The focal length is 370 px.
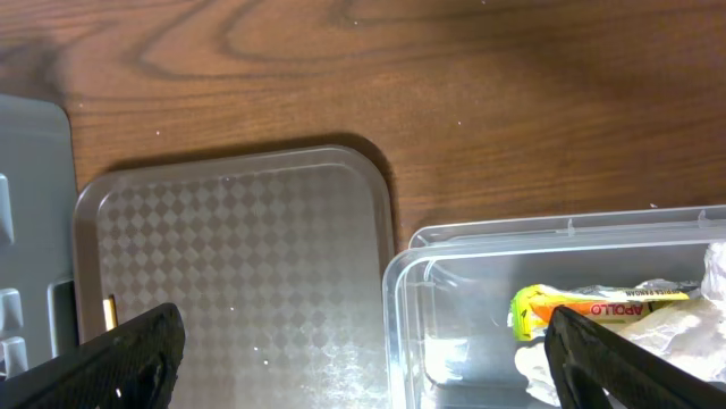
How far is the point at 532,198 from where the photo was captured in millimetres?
274

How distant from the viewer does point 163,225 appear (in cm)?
33.8

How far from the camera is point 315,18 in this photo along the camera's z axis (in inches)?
12.04

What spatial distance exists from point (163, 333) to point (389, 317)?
0.128 meters

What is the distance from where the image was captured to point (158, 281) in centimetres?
34.1

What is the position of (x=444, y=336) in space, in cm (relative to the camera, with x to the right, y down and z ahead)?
(6.6, 10.4, 28.7)

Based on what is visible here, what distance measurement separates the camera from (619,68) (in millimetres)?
260

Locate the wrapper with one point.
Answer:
(590, 309)

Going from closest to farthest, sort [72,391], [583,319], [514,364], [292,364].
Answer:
[72,391] → [583,319] → [514,364] → [292,364]

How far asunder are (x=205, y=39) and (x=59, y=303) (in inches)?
10.88

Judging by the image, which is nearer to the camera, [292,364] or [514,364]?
[514,364]

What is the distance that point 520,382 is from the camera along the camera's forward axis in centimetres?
27.4

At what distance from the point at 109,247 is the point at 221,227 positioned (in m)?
0.122

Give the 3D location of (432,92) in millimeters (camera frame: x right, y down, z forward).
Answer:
(57, -86, 288)

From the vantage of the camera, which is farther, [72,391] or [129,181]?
[129,181]

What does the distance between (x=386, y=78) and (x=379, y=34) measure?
0.036 m

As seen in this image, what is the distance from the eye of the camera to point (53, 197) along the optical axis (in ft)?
1.122

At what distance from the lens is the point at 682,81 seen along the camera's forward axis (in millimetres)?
253
